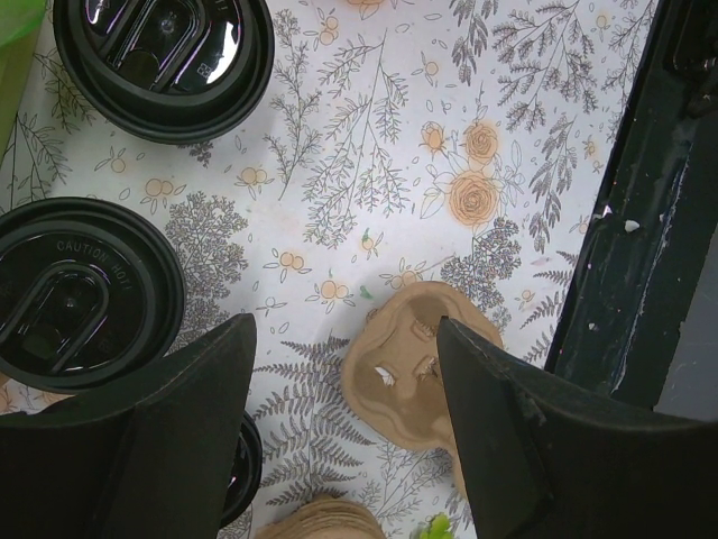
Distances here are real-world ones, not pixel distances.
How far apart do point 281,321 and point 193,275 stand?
66 millimetres

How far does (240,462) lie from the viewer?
283 millimetres

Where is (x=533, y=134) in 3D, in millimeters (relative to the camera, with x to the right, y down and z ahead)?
(141, -107, 336)

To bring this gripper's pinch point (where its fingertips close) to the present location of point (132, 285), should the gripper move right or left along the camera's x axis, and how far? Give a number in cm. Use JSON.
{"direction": "left", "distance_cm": 9.1}

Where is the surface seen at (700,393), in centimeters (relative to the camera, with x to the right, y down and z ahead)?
(33.4, 11.4, 41.4)

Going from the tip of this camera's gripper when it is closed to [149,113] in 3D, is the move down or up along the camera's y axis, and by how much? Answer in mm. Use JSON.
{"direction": "up", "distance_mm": 85}

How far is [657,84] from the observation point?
35.8 cm

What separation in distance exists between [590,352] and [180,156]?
0.361 metres

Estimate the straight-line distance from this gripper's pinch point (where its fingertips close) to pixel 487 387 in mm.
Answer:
62

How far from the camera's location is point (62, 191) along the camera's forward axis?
10.46 inches

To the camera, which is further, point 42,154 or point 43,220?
point 42,154

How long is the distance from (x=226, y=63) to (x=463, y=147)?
0.196m

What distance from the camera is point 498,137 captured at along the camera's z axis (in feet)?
1.082

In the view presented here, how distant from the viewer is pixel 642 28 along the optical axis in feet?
1.140

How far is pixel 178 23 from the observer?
17.7 cm

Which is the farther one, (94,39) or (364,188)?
(364,188)

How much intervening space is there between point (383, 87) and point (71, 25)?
0.192 m

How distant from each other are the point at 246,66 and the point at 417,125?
159mm

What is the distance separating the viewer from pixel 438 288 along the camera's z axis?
0.285 metres

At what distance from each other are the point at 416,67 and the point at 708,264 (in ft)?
1.057

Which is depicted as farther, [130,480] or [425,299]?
[425,299]

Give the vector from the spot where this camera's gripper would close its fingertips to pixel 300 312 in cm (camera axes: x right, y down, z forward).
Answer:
(-3.4, 1.0, 16.2)

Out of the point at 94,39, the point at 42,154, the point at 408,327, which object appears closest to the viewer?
the point at 94,39

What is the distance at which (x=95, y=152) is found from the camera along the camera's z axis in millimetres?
267

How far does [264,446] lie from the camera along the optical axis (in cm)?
31.8

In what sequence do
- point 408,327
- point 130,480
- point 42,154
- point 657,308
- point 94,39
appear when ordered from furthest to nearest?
1. point 657,308
2. point 408,327
3. point 42,154
4. point 94,39
5. point 130,480

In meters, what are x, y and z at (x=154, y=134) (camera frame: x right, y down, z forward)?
(-0.084, -0.060, 0.188)
